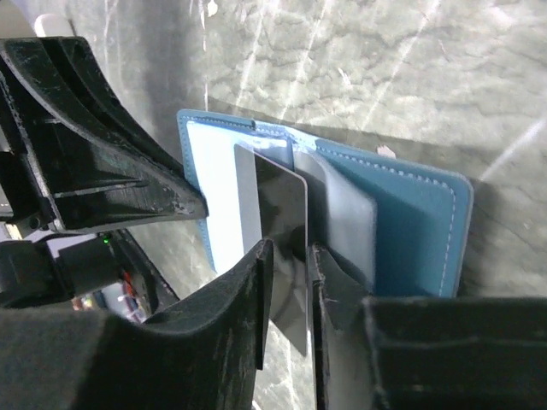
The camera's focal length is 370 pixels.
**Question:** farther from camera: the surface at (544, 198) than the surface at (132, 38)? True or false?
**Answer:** False.

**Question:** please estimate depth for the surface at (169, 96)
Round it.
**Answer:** 0.24 metres or so.

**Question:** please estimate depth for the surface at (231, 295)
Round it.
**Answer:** 0.09 metres or so.

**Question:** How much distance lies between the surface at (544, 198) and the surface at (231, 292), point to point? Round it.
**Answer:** Just about 0.08 metres.

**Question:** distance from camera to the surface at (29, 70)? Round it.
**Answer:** Its depth is about 0.18 metres.

